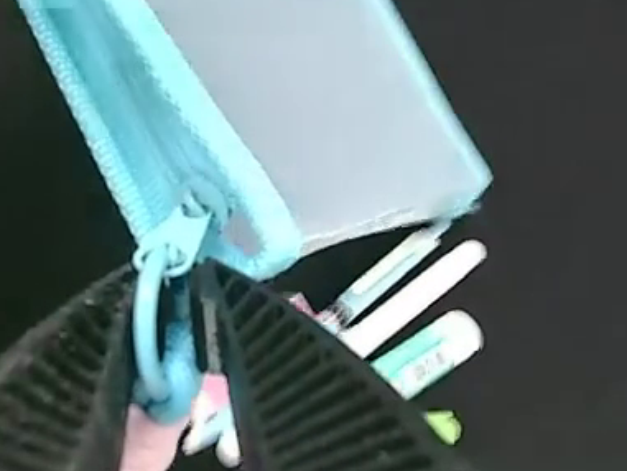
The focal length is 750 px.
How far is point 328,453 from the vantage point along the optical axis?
3.71 inches

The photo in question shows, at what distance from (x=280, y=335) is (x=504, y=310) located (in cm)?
26.0

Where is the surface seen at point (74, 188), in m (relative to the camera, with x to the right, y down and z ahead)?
(-0.090, -0.017, 0.275)

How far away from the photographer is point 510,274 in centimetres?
36.1

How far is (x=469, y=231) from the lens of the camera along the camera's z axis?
35.5cm

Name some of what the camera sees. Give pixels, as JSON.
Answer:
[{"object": "flat light-blue fabric pouch", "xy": [244, 112]}]

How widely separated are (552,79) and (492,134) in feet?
0.161

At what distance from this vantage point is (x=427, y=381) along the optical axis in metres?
0.332

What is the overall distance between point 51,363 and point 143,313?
0.021 meters

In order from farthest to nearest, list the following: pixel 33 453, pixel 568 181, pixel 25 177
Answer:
1. pixel 568 181
2. pixel 25 177
3. pixel 33 453

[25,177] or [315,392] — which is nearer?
[315,392]

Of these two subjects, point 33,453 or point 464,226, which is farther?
point 464,226

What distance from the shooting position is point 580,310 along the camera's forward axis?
0.376m

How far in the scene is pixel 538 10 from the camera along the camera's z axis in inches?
15.24

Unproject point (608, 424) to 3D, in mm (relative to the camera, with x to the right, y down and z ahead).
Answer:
(137, 87, 376)

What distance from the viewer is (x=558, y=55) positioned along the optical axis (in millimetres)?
389

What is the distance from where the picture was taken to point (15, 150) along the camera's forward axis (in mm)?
264
